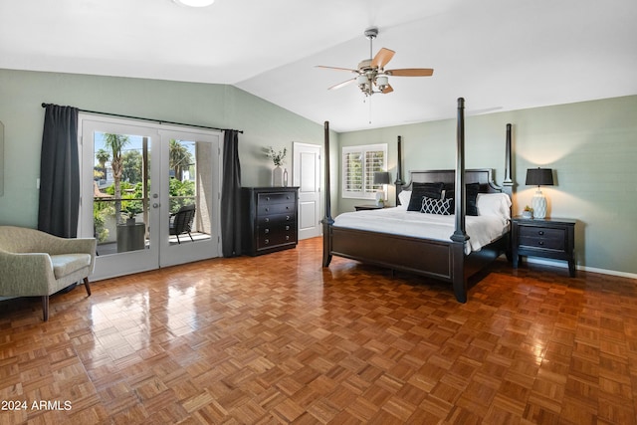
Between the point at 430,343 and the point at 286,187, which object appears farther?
the point at 286,187

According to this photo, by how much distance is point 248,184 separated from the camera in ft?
19.3

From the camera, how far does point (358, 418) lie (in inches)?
68.4

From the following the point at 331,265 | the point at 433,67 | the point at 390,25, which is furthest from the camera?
the point at 331,265

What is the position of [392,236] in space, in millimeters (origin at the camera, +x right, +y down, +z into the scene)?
(916, 295, 4051)

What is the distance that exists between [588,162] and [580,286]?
69.5 inches

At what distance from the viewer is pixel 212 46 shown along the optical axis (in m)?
3.41

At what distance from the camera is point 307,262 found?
5176 mm

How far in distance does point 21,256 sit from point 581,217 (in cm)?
660

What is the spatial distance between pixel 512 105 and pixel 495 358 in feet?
13.4

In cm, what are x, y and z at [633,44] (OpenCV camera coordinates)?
(306, -163, 319)

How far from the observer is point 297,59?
4113 mm

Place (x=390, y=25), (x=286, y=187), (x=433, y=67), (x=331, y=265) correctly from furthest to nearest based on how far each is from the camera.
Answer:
(x=286, y=187)
(x=331, y=265)
(x=433, y=67)
(x=390, y=25)

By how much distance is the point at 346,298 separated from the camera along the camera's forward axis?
140 inches

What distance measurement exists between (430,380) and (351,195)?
222 inches

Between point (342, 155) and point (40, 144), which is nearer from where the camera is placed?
point (40, 144)

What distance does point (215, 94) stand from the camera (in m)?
5.30

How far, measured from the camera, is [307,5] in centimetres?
275

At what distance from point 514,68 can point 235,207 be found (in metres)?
4.39

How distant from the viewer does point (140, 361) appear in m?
2.29

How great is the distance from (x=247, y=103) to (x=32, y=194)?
3.35 meters

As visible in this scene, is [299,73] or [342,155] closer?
[299,73]

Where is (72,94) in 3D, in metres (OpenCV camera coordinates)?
(-2.88, -1.38, 3.84)
